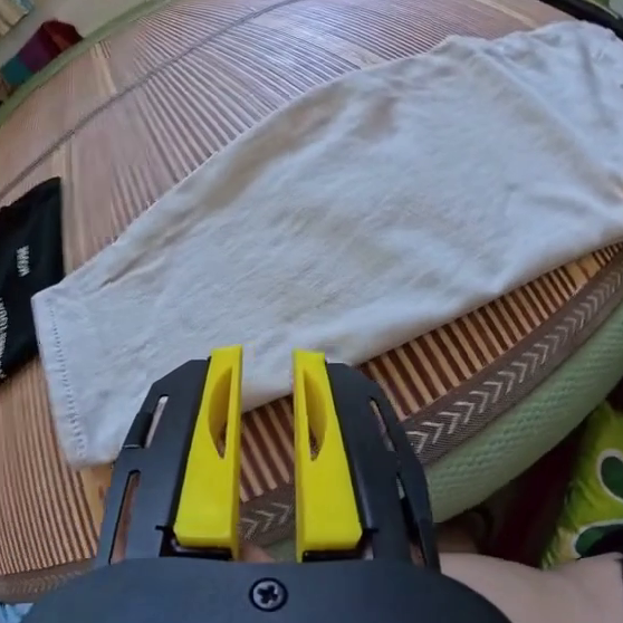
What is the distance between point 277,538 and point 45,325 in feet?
1.002

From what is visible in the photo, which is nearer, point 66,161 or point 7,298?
point 7,298

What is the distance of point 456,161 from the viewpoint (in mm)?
292

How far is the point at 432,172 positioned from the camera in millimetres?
288

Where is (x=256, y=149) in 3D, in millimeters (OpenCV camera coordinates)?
(-53, -172, 309)

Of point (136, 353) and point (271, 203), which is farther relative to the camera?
point (271, 203)

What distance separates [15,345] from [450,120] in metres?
0.601

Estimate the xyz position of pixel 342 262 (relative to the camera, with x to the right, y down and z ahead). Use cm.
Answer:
(2.7, -4.2, 27.1)

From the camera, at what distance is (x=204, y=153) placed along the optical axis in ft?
1.218

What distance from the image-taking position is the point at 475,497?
238 millimetres

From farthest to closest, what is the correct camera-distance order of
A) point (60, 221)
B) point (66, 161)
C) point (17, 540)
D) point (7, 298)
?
point (66, 161), point (60, 221), point (7, 298), point (17, 540)

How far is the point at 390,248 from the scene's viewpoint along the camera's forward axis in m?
0.268

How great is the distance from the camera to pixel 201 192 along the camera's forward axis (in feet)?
1.002

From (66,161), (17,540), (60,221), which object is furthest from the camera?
(66,161)

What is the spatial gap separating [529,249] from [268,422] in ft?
0.916

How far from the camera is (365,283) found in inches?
10.33

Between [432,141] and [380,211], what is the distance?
0.377ft

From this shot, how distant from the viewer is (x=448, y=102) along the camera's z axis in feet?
1.057

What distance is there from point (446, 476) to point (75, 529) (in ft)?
1.189

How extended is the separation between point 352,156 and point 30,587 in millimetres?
608

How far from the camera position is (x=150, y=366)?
252mm

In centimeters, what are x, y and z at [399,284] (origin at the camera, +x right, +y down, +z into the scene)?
(7.2, -2.3, 25.7)
